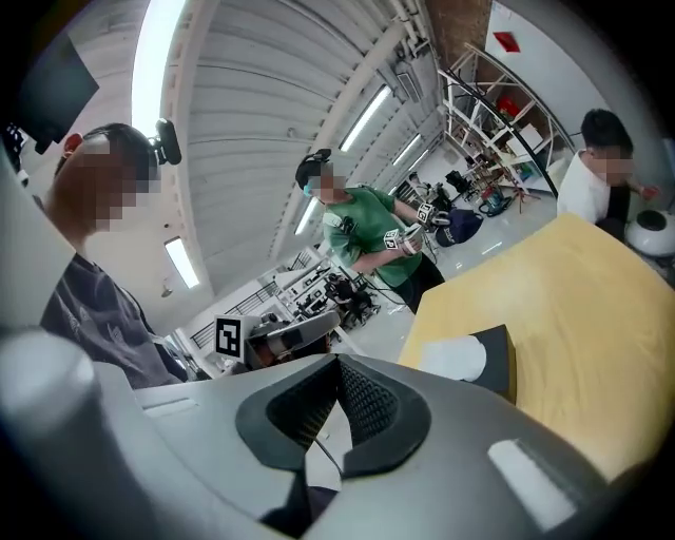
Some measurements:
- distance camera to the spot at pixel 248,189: 2.06 m
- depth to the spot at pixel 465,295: 0.41 m
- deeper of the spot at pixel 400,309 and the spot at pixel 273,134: the spot at pixel 400,309
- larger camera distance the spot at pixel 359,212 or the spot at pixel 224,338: the spot at pixel 359,212
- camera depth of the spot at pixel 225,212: 2.05 m
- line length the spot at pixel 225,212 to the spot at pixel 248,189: 0.50 m
